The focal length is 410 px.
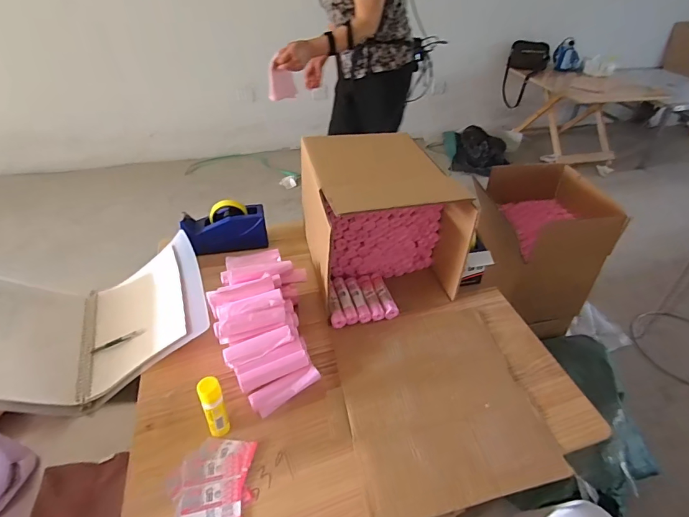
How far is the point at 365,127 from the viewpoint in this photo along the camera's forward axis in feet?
5.087

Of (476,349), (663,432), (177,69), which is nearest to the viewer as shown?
(476,349)

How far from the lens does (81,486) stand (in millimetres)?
708

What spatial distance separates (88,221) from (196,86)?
3.029 feet

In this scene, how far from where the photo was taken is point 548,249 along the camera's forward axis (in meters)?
1.135

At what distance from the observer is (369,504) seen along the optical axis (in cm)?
62.7

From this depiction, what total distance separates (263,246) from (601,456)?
3.203ft

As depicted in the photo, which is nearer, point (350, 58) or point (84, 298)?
point (84, 298)

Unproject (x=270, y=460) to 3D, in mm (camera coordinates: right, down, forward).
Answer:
(-111, 312, 680)

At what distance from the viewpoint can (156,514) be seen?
0.625 meters

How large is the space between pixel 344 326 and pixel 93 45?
7.567ft

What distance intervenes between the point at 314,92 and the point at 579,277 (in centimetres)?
183.8

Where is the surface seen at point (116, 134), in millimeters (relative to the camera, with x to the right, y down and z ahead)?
(-1306, -732, 2465)

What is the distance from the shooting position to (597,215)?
105.9 centimetres

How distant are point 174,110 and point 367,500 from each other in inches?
94.18

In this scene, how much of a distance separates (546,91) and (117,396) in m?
2.627

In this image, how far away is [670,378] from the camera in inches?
48.09

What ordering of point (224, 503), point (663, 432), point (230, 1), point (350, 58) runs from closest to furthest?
point (224, 503)
point (663, 432)
point (350, 58)
point (230, 1)

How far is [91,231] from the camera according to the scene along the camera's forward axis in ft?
7.071

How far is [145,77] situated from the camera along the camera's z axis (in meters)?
2.341

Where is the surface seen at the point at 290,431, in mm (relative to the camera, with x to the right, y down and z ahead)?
(-85, 284, 716)

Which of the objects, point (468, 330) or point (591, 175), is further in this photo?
point (591, 175)

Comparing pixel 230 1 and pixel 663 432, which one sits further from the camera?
pixel 230 1
